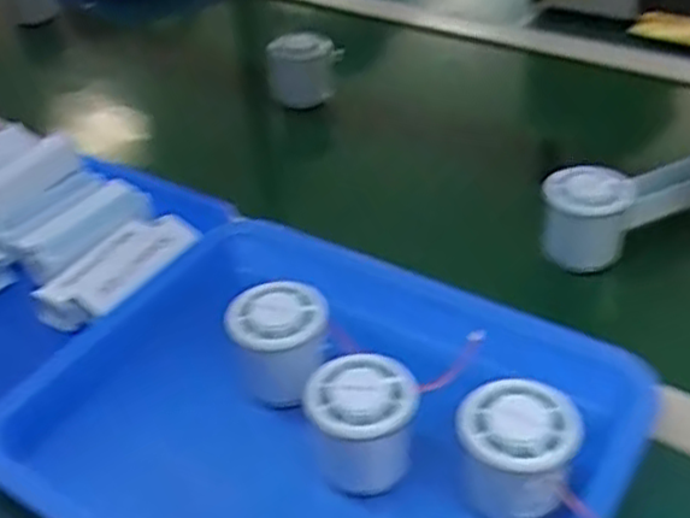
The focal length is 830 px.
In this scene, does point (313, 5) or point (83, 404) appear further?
point (313, 5)

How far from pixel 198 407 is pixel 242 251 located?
0.384 ft

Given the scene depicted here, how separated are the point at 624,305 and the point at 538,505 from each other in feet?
0.788

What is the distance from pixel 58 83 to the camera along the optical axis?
3.861ft

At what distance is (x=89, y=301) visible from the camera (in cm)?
57.2

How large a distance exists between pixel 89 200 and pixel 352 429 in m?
0.338

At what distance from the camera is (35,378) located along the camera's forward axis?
1.671ft

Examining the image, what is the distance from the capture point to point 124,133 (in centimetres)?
142.1

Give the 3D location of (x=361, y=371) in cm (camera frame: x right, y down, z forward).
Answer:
(0.9, 6.2, 45.5)

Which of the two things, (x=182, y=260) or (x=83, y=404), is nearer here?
(x=83, y=404)

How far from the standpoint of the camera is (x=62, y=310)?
57.3 centimetres

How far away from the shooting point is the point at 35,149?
66.7cm

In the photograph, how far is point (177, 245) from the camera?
601 millimetres

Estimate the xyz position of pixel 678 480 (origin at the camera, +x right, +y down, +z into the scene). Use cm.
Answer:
(17.5, 11.6, 44.1)

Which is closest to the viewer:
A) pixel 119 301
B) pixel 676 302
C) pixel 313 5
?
pixel 119 301

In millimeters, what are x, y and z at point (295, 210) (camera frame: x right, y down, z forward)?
(-61, -60, 1023)

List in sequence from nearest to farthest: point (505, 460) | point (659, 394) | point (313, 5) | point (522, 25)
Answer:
1. point (505, 460)
2. point (659, 394)
3. point (522, 25)
4. point (313, 5)

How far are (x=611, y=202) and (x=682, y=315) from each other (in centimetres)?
11.2

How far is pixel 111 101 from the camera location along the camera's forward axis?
1.338 meters

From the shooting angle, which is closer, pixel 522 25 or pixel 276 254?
pixel 276 254

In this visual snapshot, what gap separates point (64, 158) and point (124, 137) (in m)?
0.780

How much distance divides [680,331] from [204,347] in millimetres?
355

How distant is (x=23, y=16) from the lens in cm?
111.0
